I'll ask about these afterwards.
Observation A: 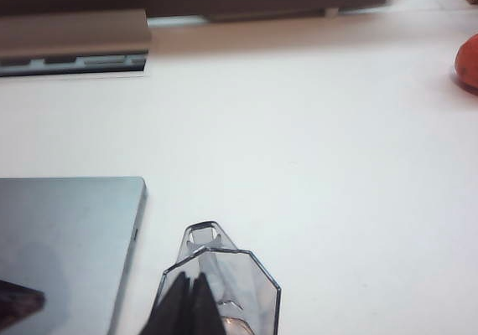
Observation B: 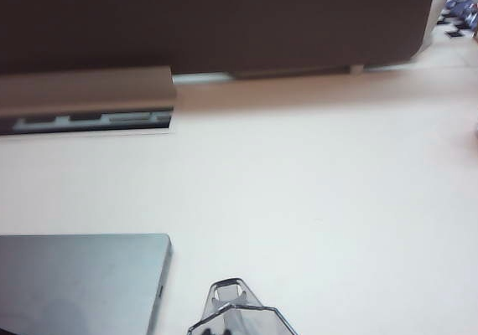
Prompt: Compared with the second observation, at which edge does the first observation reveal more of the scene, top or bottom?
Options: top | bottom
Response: bottom

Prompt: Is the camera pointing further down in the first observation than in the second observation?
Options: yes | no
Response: yes

